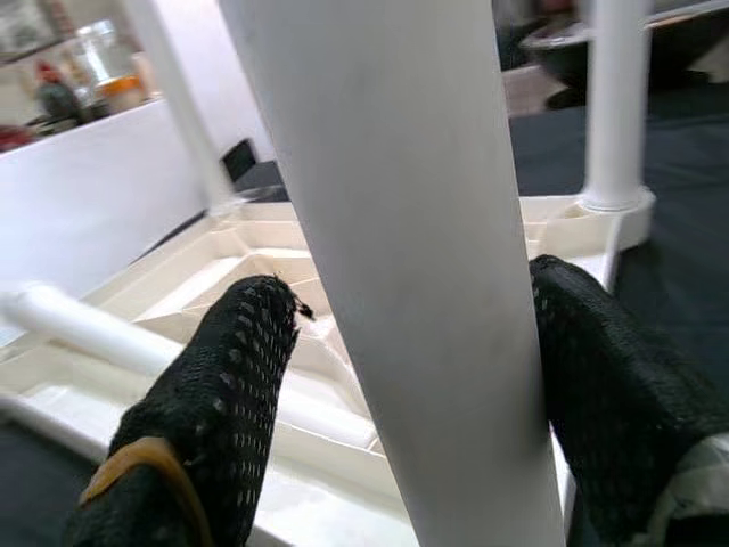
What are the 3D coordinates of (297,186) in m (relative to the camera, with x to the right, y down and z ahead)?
(-0.010, -0.012, 0.068)

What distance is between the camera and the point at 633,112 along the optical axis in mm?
318

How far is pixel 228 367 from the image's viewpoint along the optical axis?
7.0cm

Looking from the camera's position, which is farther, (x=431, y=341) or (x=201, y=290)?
(x=201, y=290)

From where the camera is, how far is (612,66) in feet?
1.002

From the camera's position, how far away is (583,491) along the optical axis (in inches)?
2.72

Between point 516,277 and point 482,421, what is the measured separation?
0.023 metres

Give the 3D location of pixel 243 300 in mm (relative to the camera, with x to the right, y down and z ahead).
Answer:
(-23, 6, 86)

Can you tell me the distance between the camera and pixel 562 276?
8.1 centimetres

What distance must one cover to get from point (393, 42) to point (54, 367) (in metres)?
0.381

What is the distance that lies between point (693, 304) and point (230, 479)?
29.3 cm

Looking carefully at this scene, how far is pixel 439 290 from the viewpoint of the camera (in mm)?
65

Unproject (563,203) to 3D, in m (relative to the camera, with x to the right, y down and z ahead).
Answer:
(0.142, -0.045, 0.336)

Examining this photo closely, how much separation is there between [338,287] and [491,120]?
0.033m

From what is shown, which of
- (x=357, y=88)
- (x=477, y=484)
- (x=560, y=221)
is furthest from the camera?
(x=560, y=221)

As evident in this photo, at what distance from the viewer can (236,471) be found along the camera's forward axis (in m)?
0.064

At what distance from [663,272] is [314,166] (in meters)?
0.310

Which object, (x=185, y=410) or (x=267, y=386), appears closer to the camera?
(x=185, y=410)

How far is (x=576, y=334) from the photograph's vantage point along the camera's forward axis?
0.072 metres

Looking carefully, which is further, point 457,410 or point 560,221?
point 560,221

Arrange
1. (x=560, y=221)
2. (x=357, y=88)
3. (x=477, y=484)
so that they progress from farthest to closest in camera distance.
1. (x=560, y=221)
2. (x=477, y=484)
3. (x=357, y=88)

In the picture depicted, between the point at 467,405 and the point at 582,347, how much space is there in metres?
0.019

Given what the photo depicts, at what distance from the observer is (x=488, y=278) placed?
67 mm
